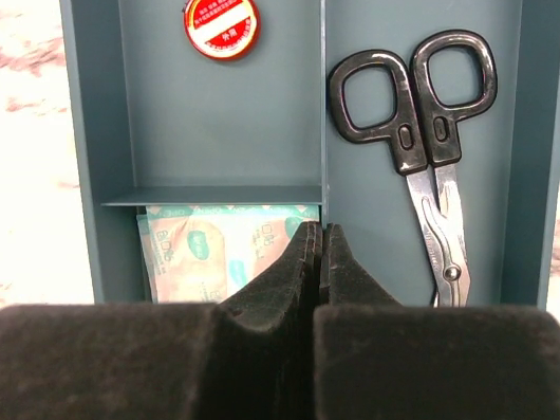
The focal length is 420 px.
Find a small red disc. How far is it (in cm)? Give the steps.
Position in the image: (221, 14)
Edge pixels: (184, 21), (259, 21)
Size in the image = 259 - 184 = 75 px
True size ≈ 2.6 cm
Depth = focal length · true size / size in the image = 420 · 2.6 / 75 = 14.6 cm
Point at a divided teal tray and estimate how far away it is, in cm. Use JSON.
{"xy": [175, 127], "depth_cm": 15.6}
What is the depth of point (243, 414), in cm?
4.7
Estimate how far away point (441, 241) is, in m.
0.172
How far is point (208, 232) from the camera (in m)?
0.157
